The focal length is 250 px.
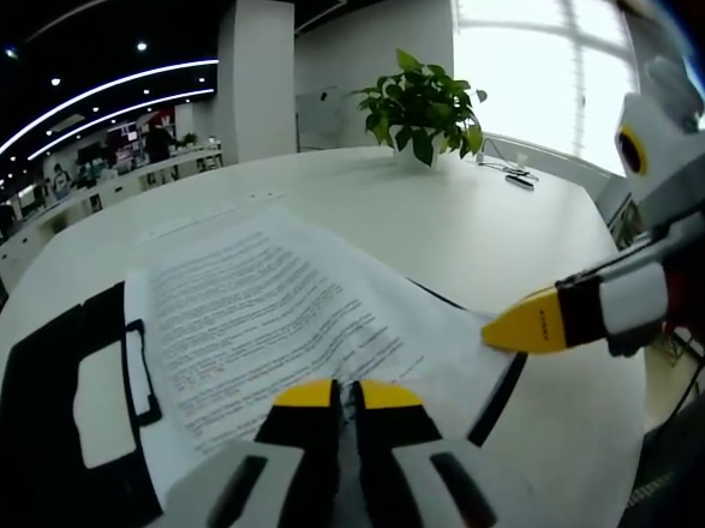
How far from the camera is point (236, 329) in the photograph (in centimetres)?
14.7

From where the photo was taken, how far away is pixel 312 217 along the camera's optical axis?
0.337m

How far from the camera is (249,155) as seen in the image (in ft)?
7.772

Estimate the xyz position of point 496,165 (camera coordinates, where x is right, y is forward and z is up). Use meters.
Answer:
(0.715, 1.035, 0.490)

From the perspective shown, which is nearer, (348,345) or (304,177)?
(348,345)

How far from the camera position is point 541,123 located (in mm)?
1383

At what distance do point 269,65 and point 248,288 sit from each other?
295.3 centimetres

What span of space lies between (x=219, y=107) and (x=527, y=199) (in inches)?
124.28

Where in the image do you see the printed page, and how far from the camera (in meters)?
(262, 319), 0.156 meters

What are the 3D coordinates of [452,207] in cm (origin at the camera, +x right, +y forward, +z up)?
(16.7, 39.4, 9.6)

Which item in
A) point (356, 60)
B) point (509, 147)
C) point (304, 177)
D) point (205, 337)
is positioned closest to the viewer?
point (205, 337)

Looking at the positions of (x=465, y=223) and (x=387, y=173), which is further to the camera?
(x=387, y=173)

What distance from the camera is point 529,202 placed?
48.5cm

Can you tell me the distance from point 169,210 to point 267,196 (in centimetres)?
22.2

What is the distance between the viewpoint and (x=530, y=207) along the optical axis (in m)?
0.447

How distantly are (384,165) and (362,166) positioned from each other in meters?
0.080

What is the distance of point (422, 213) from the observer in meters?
0.360

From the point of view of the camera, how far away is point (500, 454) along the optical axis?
84 millimetres
